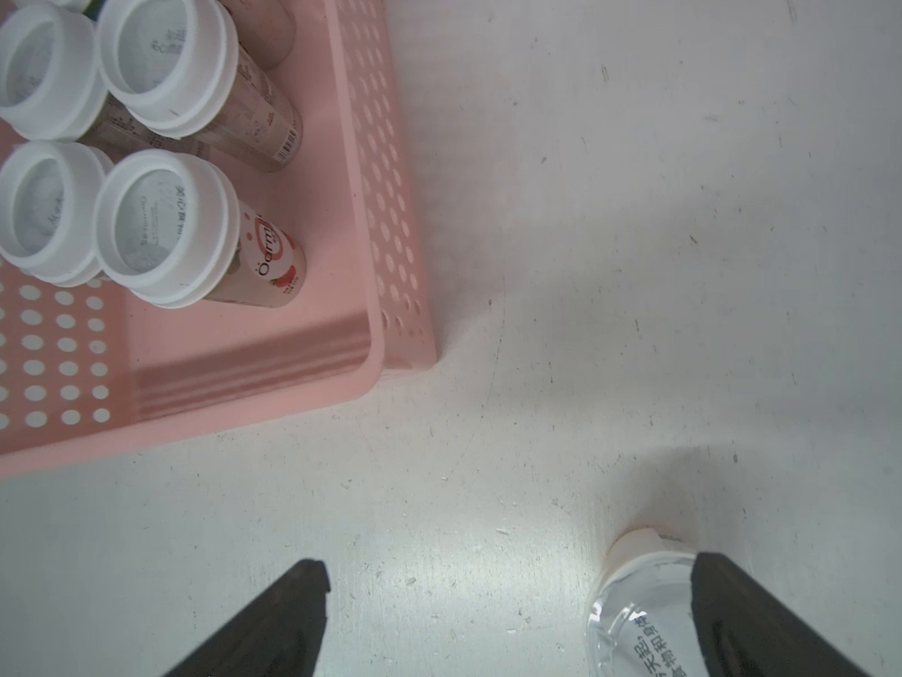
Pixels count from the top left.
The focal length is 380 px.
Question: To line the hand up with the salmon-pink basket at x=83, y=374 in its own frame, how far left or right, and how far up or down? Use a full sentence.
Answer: The gripper should go 0.272 metres to the left and 0.036 metres down.

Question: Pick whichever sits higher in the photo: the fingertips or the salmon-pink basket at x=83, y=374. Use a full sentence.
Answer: The salmon-pink basket at x=83, y=374 is higher in the photo.

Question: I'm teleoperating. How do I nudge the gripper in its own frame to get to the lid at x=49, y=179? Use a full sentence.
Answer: For the jaws to reach the lid at x=49, y=179, they need to travel 0.240 metres to the left, 0.075 metres up and 0.158 metres forward.

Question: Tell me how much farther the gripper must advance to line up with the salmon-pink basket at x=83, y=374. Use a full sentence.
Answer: Along the gripper's pointing direction, the salmon-pink basket lies ahead of the fingertips by 0.155 metres.

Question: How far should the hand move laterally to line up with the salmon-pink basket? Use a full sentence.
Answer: Seen from the wrist camera, the salmon-pink basket is offset from the fingertips by 0.272 metres to the left.

